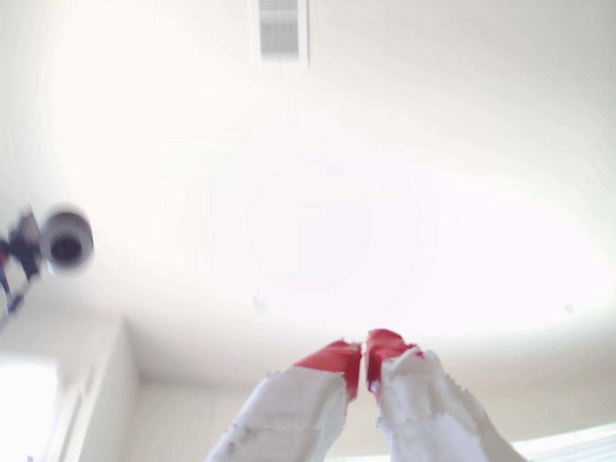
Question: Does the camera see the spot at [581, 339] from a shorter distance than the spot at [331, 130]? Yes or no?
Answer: No

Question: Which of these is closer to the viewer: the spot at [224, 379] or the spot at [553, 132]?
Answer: The spot at [553, 132]

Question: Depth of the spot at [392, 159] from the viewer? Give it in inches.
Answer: Around 33.8 in

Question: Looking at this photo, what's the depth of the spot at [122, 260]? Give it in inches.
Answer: Around 37.8 in

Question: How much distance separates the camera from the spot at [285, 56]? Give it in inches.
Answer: Around 30.9 in

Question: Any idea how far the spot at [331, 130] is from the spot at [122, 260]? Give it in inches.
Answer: Around 18.3 in

